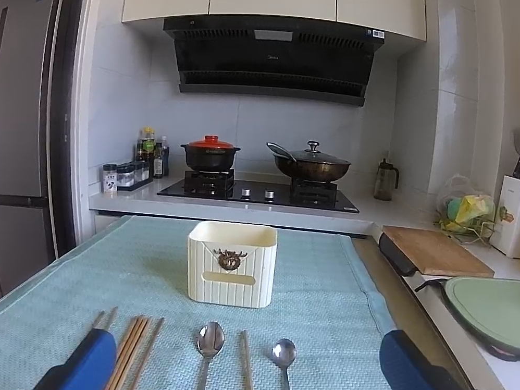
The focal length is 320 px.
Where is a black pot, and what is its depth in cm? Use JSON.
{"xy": [212, 153], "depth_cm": 123.7}
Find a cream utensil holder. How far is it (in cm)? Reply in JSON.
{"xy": [230, 257], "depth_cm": 55.7}
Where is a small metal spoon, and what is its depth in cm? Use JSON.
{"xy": [209, 339], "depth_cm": 46.4}
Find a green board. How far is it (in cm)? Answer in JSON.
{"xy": [496, 308], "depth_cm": 44.5}
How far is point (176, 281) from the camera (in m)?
0.666
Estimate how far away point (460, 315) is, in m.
0.438
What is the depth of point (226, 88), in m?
1.380
